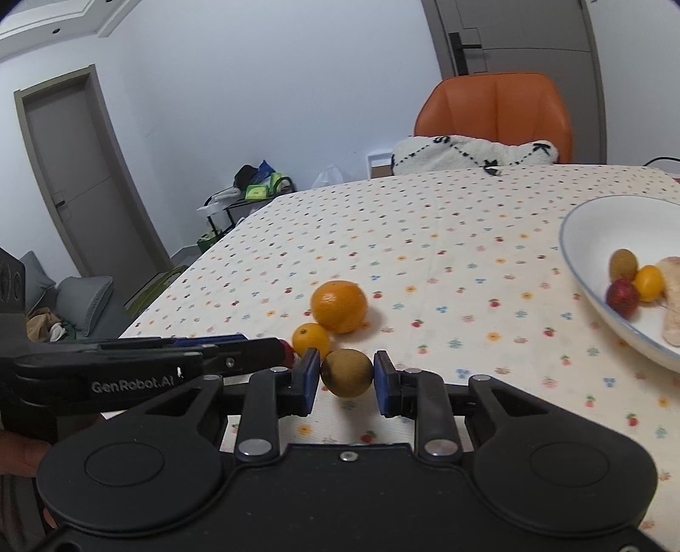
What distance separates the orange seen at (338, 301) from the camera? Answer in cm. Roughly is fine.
20 centimeters, roughly.
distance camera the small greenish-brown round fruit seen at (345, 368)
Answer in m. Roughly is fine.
Roughly 0.13 meters.
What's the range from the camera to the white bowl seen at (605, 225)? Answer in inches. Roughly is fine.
Around 8 inches.
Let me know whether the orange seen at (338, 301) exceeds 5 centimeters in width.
nope
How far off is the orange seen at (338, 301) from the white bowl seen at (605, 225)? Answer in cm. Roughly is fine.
~22 centimeters
